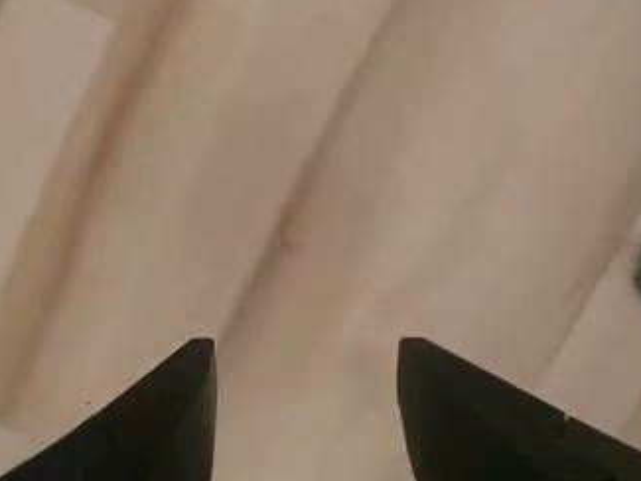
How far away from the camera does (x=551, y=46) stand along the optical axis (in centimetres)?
27.2

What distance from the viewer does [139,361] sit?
0.878ft

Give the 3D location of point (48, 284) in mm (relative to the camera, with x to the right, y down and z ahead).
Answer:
(-114, 19, 256)

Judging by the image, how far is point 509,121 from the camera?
275 millimetres

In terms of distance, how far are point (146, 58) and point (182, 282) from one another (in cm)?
9.2

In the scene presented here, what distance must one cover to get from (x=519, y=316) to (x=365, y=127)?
0.11m

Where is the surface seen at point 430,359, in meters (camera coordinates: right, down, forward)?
(0.016, 0.018, 0.095)

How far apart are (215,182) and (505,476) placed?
205 mm

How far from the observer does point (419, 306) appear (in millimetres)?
282

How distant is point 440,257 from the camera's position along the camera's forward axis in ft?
0.92

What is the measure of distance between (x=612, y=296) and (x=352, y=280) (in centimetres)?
11.7

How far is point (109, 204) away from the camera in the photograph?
0.26 metres

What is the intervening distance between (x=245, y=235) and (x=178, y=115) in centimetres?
5.6

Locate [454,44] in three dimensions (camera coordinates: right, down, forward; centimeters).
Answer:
(5.3, -7.9, 26.6)

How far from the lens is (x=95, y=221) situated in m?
0.26

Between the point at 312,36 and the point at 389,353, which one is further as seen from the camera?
the point at 389,353

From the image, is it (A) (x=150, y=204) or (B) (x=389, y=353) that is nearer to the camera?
(A) (x=150, y=204)

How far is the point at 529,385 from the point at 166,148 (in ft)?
0.63

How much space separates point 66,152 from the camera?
0.818 feet

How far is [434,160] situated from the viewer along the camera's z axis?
0.895ft
